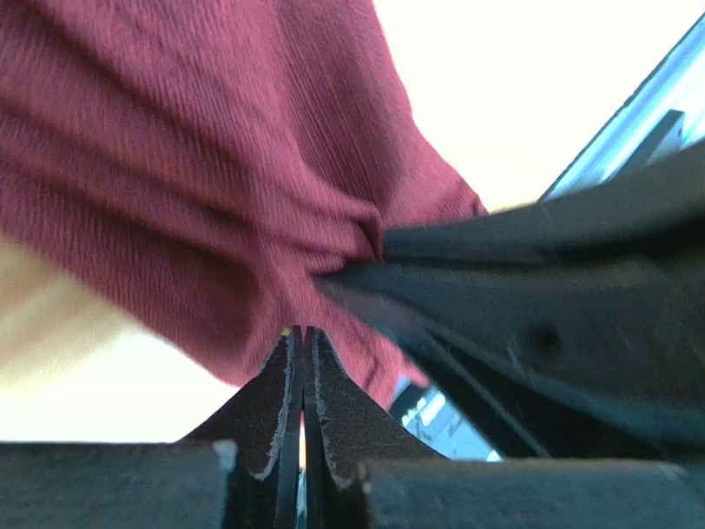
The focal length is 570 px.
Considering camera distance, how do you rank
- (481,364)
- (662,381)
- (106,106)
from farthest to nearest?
(481,364), (106,106), (662,381)

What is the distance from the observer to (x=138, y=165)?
0.107 meters

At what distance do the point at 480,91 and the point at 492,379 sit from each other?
13.2 cm

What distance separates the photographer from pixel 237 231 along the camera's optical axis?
12.8cm

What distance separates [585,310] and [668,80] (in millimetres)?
373

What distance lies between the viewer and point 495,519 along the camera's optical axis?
0.102 feet

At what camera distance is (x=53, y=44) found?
0.300 feet

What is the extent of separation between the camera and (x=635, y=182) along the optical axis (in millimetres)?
97

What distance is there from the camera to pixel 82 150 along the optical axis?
101mm

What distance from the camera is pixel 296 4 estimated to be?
0.122 metres

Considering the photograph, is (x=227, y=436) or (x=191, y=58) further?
(x=191, y=58)

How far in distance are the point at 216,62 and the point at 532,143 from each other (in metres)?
0.192

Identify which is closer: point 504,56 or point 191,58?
point 191,58

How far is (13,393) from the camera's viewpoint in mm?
112

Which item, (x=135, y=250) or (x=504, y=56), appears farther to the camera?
(x=504, y=56)

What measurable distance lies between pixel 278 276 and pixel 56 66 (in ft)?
0.222

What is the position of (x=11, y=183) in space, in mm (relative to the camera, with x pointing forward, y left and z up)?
(97, 62, 15)

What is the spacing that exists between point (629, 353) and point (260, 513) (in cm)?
5.6

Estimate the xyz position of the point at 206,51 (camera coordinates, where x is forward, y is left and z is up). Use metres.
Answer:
(0.106, 0.028, 0.041)

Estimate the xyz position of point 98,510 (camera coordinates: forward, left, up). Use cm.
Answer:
(2.9, 1.4, -1.3)

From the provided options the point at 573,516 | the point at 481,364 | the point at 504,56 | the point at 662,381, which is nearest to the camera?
the point at 573,516

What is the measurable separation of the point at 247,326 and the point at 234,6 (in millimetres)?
74

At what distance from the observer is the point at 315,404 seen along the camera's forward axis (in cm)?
9.3
